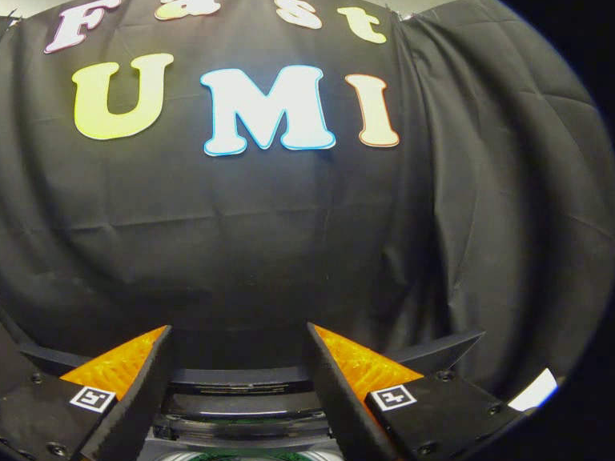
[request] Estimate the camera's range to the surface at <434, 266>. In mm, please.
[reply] 776 mm or so.
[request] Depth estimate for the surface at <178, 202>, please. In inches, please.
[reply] Estimated at 24.0 in.
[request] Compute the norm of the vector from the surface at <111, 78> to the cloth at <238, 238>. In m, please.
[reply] About 0.676 m apart.
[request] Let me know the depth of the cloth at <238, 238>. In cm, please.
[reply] Somewhere near 67.2 cm.
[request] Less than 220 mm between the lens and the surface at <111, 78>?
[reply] no
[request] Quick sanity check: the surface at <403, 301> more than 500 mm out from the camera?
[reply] yes
